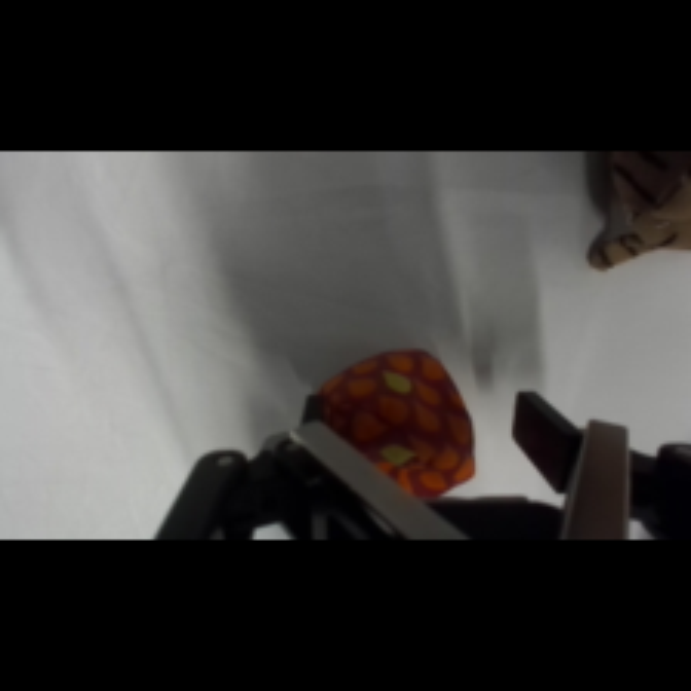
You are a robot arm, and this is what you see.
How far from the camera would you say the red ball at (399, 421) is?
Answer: I'd say 133 millimetres.
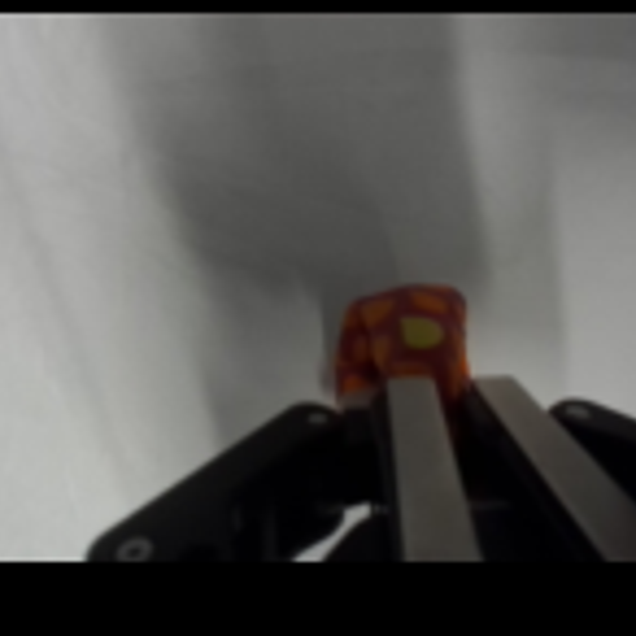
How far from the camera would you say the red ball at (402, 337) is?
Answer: I'd say 138 millimetres.
